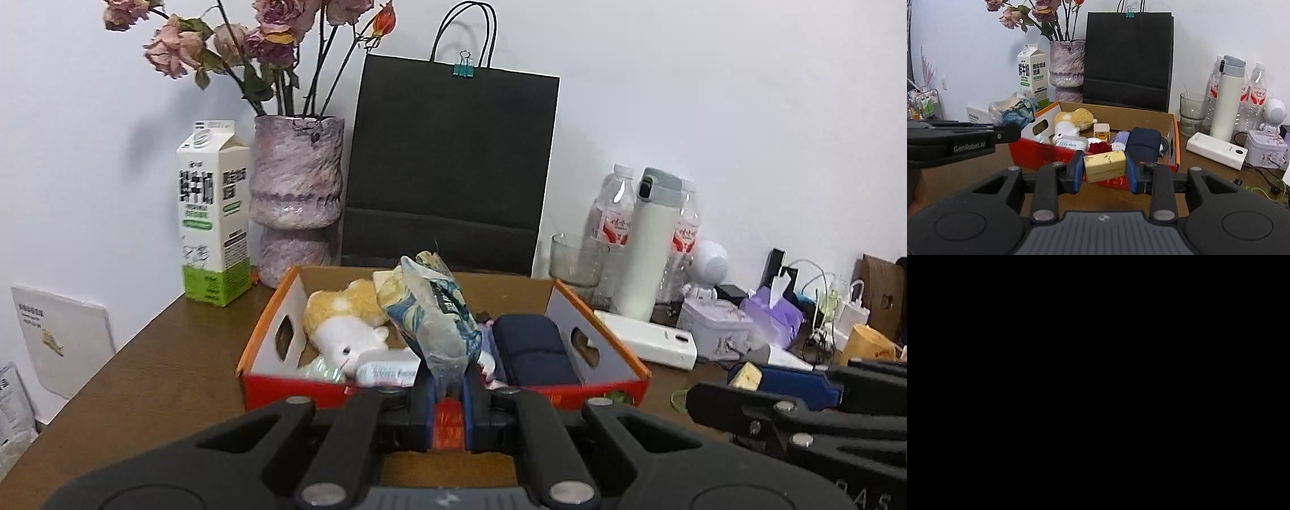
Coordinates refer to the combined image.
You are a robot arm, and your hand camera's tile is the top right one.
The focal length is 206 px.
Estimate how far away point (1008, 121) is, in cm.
20.8
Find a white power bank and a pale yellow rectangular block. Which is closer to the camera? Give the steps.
White power bank: at (1216, 150), depth: about 40.9 cm
Pale yellow rectangular block: at (1104, 166), depth: about 12.7 cm
Comparison: 12.7 < 40.9
Closer to the camera: pale yellow rectangular block
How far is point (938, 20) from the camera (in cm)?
109.7
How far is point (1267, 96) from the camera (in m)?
0.492
